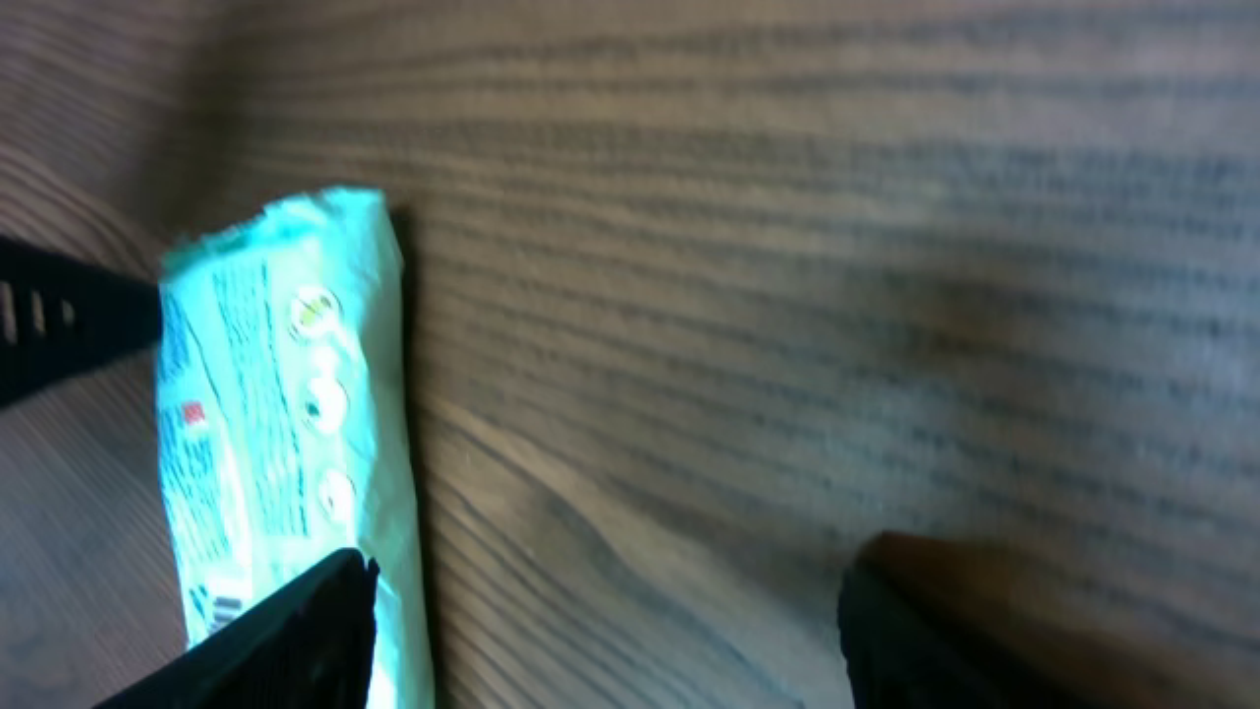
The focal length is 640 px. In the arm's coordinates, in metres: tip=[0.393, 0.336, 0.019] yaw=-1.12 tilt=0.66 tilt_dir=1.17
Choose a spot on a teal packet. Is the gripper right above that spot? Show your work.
Teal packet: pixel (282, 424)
Spot straight below the gripper: (688, 547)
Error right in the image ≈ -0.087 m
Error up in the image ≈ 0.021 m
Image right, in the arm's axes = (cos(yaw), sin(yaw)) = (cos(-1.12), sin(-1.12)) = (0.436, -0.900)
Image up, in the arm's axes = (-sin(yaw), cos(yaw)) = (0.900, 0.436)
Move = error right × image right + error up × image up = -0.087 × (0.436, -0.900) + 0.021 × (0.900, 0.436) = (-0.019, 0.087) m
New position = tip + move = (0.393, 0.336) + (-0.019, 0.087) = (0.374, 0.423) m
Length of the move = √((-0.019)² + 0.087²) = 0.089 m
Lined up (within 0.02 m)? 0.089 ≥ 0.02, so no
